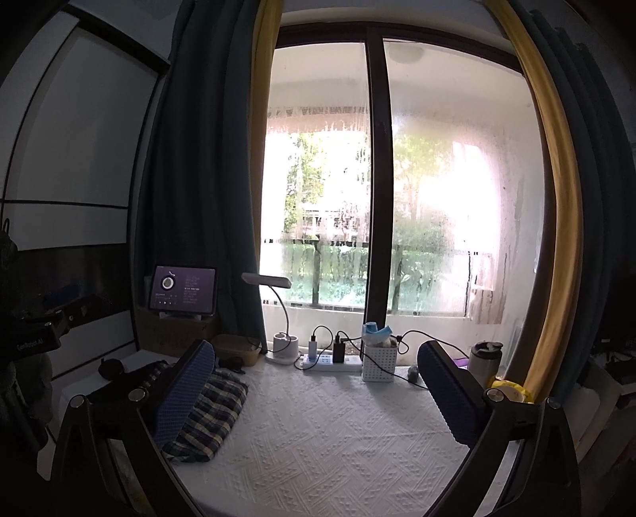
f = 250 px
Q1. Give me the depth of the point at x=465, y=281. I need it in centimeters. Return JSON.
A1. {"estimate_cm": 71.2}

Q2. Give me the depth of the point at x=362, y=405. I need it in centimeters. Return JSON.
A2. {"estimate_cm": 53.5}

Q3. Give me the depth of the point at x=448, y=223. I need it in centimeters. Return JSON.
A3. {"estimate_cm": 70.1}

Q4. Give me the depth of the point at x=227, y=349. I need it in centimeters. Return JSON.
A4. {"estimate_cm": 68.8}

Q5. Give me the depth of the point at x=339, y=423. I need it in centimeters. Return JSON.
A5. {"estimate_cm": 47.0}

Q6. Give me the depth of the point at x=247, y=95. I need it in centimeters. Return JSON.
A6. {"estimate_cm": 57.7}

